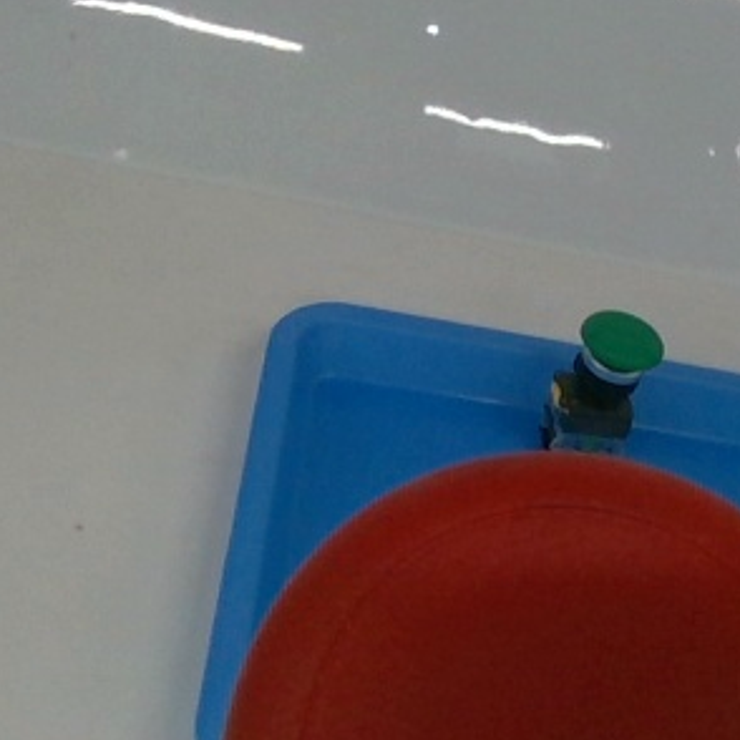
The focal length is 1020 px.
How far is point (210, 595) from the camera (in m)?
0.399
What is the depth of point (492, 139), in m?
0.641
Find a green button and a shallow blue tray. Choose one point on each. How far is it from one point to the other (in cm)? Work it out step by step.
Green button: pixel (625, 346), depth ≈ 45.0 cm
Shallow blue tray: pixel (378, 398), depth ≈ 49.9 cm
Gap in the image plane ≈ 11.4 cm
Depth gap = 49.9 − 45.0 = 4.9 cm
Total distance = √(gap in the image plane² + depth gap²) = √(11.4² + 4.9²) = 12.4 cm
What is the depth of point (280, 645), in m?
0.058
